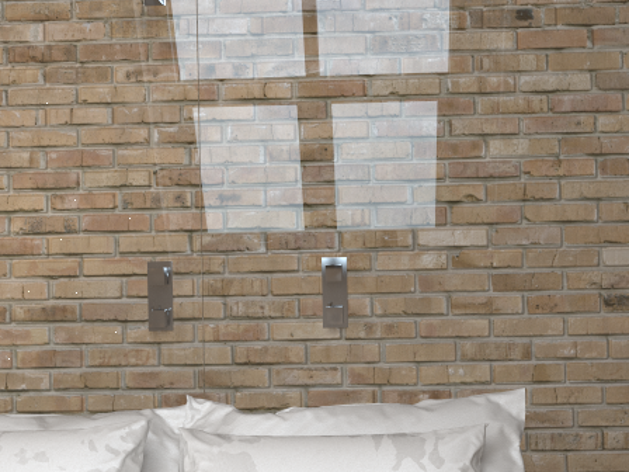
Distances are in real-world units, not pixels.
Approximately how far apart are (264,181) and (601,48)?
0.98 meters

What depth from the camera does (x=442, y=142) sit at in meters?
3.37

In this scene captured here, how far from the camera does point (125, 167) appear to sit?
3.40 metres

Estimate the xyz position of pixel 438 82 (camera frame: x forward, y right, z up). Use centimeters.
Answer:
(337, 34, 42)

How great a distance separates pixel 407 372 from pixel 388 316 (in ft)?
0.52

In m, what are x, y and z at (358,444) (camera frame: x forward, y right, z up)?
(2.87, 0.10, -0.48)

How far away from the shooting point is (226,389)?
3.38 m

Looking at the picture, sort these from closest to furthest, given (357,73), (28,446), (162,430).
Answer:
(28,446), (162,430), (357,73)

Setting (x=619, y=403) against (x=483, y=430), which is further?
(x=619, y=403)

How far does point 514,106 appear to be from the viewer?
3.36 meters

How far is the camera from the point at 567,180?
3350mm

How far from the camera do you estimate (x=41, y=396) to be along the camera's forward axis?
11.2 feet

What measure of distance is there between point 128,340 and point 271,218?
1.69 ft

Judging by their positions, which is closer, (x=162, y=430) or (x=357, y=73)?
(x=162, y=430)

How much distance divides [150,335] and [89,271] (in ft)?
0.80

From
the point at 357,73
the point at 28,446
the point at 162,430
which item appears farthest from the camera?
the point at 357,73

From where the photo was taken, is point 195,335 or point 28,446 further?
point 195,335

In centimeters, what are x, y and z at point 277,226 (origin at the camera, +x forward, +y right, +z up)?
(338, -10, 2)

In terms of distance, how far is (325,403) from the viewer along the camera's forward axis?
11.0 ft

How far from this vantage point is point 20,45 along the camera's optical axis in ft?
11.2

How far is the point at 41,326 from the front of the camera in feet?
11.2

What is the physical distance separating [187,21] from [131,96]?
255 millimetres

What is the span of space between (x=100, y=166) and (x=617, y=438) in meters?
1.58
